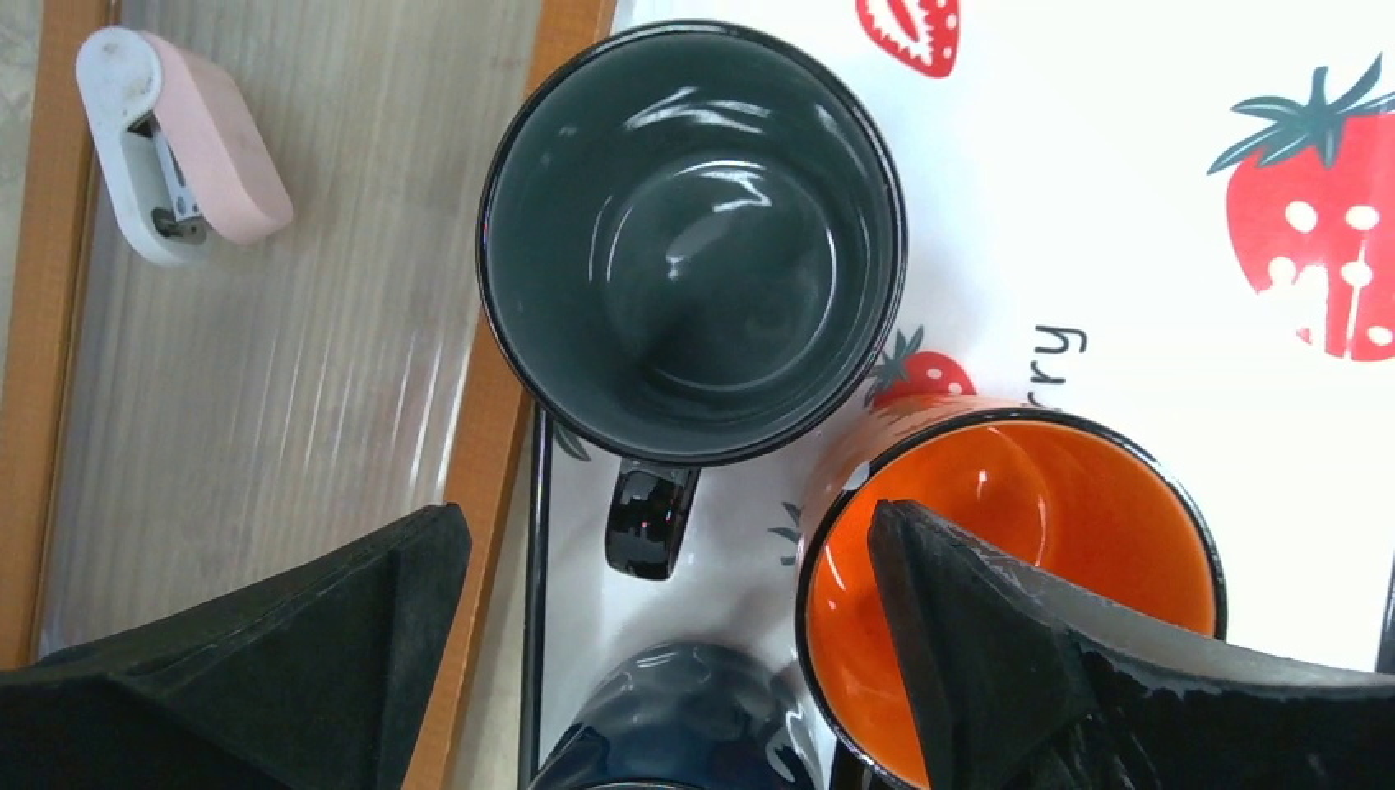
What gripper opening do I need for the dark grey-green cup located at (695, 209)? approx. 8.9 centimetres
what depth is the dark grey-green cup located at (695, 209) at approx. 22.6 centimetres
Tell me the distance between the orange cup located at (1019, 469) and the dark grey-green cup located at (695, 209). approx. 12.7 centimetres
